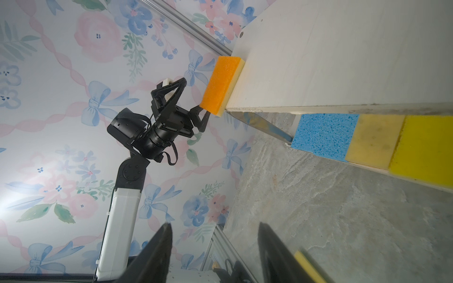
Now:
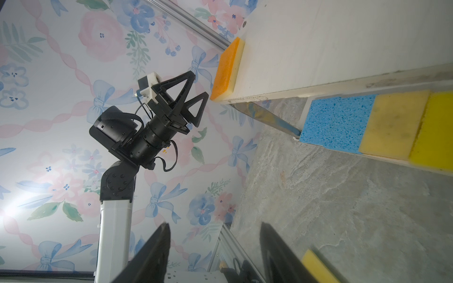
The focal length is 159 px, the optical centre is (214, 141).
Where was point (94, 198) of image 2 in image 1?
[87, 199]
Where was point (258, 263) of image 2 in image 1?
[249, 264]
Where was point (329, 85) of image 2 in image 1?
[318, 107]
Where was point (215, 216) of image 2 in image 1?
[208, 217]
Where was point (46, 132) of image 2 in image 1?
[39, 132]
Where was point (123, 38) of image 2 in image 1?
[120, 39]
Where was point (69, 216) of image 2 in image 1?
[60, 218]
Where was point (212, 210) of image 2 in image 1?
[205, 211]
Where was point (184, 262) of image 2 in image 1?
[177, 263]
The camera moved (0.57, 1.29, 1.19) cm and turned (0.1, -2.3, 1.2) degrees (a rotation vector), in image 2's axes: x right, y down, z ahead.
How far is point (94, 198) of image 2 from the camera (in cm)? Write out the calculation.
Same point in image 1: (87, 199)
Lens distortion: small
Corrected for the turn = (87, 199) rotated by (-0.1, 2.3, -1.2) degrees = (98, 200)
Parallax in x = 98 - 94 = 4 px, too small to triangulate
Depth by eye ≈ 57.6 cm
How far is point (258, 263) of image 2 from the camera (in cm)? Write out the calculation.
Same point in image 1: (249, 264)
Lens distortion: small, but non-square pixels can throw off triangulation
Depth by eye ≈ 54.9 cm
